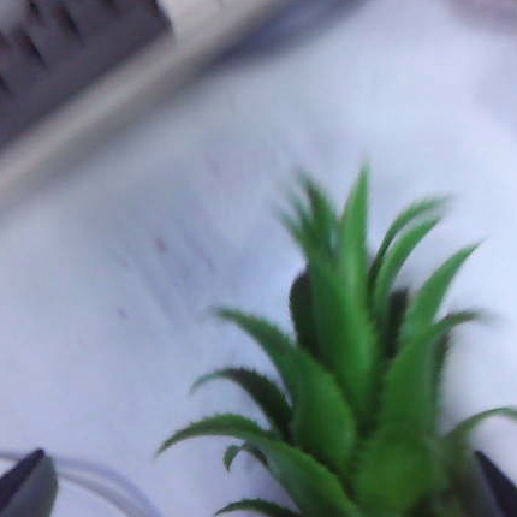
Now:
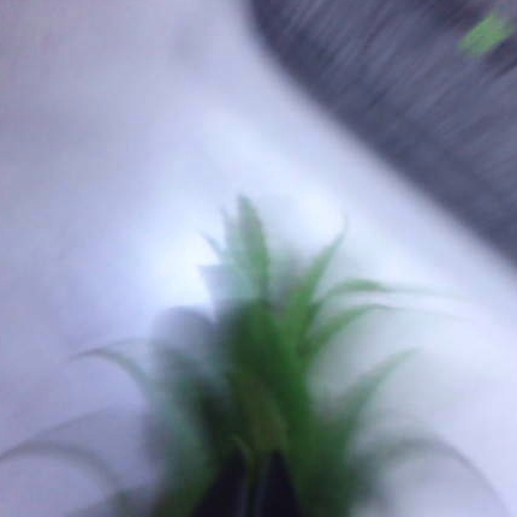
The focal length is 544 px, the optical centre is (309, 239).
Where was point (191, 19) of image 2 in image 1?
[492, 74]
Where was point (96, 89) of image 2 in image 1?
[409, 128]
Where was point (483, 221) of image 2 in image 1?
out of view
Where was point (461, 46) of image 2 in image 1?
out of view
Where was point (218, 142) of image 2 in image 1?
[510, 175]
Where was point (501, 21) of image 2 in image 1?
out of view
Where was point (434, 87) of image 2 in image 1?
out of view
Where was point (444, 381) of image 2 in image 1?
out of view
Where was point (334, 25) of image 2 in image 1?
out of view
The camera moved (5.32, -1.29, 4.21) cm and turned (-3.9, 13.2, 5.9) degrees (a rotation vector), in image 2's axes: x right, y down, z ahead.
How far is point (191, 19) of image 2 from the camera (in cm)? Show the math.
Same point in image 1: (492, 74)
Lens distortion: small
Corrected for the turn = (492, 74) rotated by (3.9, -13.2, -5.9) degrees = (344, 30)
Shift in x = 344 - 191 = 153 px
Pixels from centre = 344 - 309 = 35 px
Depth = (focal length × move right - pixels from centre × move ahead) / shift = (544 × 5.32 - 35 × 4.21) / 153 = (2894.08 - 147.35) / 153 = 2746.73 / 153 = 18.0 cm
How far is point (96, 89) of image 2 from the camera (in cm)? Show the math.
Same point in image 1: (409, 128)
Lens distortion: small
Corrected for the turn = (409, 128) rotated by (3.9, -13.2, -5.9) degrees = (269, 87)
Shift in x = 269 - 96 = 173 px
Pixels from centre = 269 - 309 = -40 px
Depth = (focal length × move right - pixels from centre × move ahead) / shift = (544 × 5.32 - (-40) × 4.21) / 173 = (2894.08 - (-168.4)) / 173 = 3062.48 / 173 = 17.7 cm
